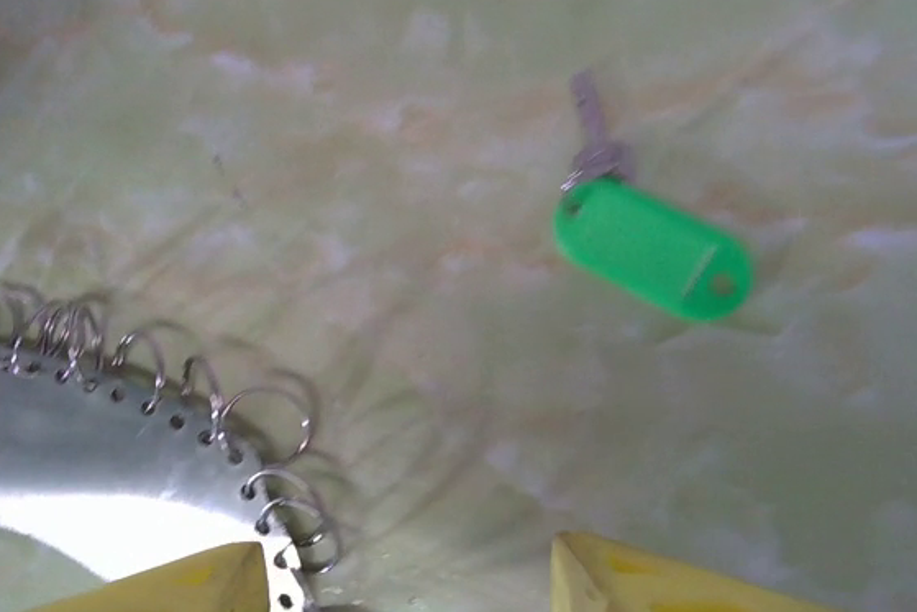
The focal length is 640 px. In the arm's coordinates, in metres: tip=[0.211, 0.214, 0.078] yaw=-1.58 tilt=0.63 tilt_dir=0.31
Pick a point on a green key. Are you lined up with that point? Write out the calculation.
Green key: pixel (627, 235)
Where the gripper would land if lowered straight down: (471, 507)
Offset right in the picture: about 0.041 m
Offset up in the picture: about 0.063 m
Picture right, in the arm's axes = (cos(yaw), sin(yaw)) = (cos(-1.58), sin(-1.58)) = (-0.009, -1.000)
Picture up, in the arm's axes = (-sin(yaw), cos(yaw)) = (1.000, -0.009)
Move = offset right * picture right + offset up * picture up = 0.041 * (-0.009, -1.000) + 0.063 * (1.000, -0.009) = (0.063, -0.042) m
Goal = tip + move = (0.211, 0.214) + (0.063, -0.042) = (0.274, 0.172) m
Length of the move = sqrt(0.063^2 + (-0.042)^2) = 0.076 m
Lined up (within 0.02 m)? 0.076 >= 0.02, so no
